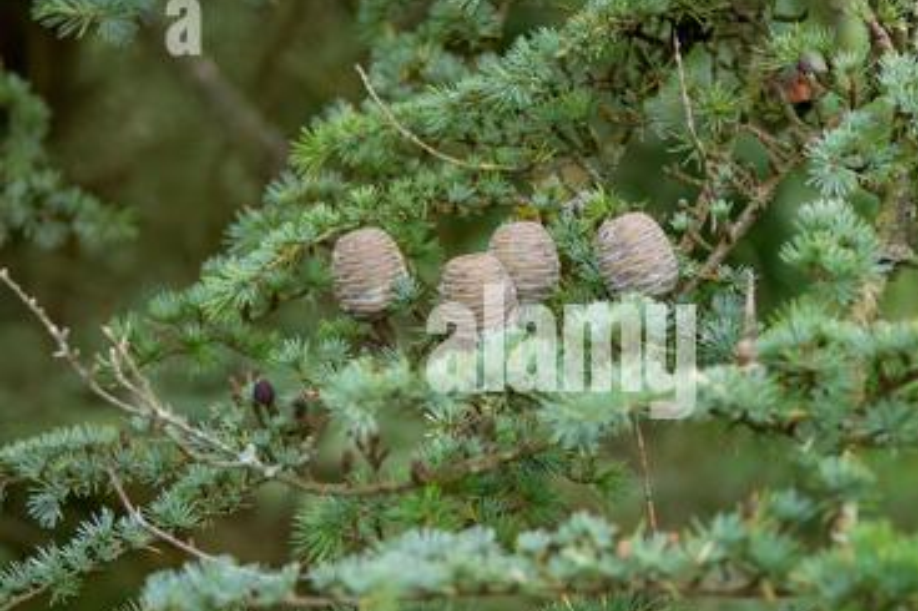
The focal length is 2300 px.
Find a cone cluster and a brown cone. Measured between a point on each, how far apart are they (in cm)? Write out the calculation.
Cone cluster: at (502, 270), depth ≈ 176.8 cm
Brown cone: at (367, 273), depth ≈ 181.7 cm
Gap across the image ≈ 10.7 cm
Depth gap = 181.7 - 176.8 = 4.9 cm
Distance = √(gap across the image² + depth gap²) = √(10.7² + 4.9²) = 11.8 cm
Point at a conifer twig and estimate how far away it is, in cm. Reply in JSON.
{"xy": [420, 140], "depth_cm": 196.5}
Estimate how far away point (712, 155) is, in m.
1.91
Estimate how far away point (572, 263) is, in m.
1.88
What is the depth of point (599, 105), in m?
1.99
